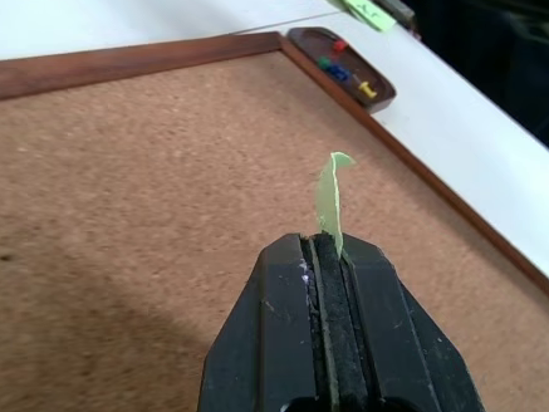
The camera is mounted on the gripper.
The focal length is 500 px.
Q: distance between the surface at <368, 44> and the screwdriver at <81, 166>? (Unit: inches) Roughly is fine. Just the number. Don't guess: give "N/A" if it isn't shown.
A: N/A
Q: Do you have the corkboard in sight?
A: yes
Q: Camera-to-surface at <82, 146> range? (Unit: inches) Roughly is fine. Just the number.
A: 7
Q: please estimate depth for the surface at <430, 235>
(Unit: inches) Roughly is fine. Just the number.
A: 11
